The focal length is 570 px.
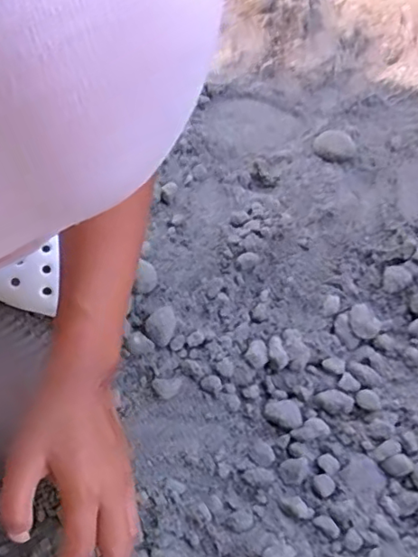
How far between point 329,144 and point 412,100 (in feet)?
0.395

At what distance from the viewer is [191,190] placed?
0.579 metres

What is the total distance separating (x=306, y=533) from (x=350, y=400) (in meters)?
0.117

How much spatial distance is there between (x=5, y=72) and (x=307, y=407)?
435mm

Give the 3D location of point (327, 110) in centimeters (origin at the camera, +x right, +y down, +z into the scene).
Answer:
(12.0, -17.9, 64.5)

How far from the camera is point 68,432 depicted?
356 mm

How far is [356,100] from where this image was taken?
0.654 meters

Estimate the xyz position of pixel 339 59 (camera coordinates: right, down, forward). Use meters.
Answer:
(0.138, -0.242, 0.672)

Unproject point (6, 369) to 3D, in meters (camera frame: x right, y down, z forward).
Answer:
(-0.177, 0.080, 0.473)

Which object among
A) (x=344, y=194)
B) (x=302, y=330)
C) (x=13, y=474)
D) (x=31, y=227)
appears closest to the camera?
(x=31, y=227)

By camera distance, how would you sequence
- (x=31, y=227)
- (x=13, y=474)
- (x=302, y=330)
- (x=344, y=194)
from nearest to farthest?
(x=31, y=227), (x=13, y=474), (x=302, y=330), (x=344, y=194)

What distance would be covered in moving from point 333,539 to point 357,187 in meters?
0.327

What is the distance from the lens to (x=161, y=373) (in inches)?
19.28

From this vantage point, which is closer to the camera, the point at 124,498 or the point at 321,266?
the point at 124,498

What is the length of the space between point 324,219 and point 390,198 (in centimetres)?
6.9

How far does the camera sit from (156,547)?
43.1cm

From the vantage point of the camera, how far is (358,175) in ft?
1.996

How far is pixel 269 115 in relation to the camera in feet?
2.101

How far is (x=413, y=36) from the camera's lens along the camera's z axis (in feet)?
2.257

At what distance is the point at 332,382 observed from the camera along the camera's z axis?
51.9 centimetres

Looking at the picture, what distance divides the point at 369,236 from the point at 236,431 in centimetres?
22.2
